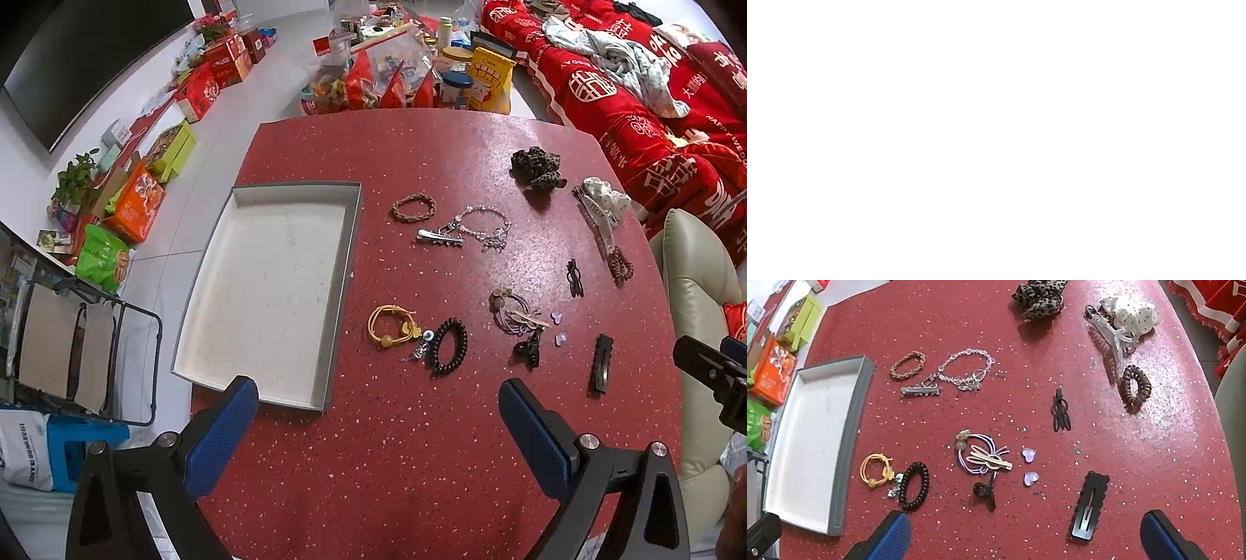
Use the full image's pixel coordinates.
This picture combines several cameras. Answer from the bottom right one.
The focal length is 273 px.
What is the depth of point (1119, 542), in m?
0.29
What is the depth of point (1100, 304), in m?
0.39
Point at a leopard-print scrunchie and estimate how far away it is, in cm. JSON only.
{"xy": [1040, 295], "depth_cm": 38.0}
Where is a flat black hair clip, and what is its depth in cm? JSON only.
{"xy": [1090, 504], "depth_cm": 30.0}
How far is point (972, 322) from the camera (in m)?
0.42
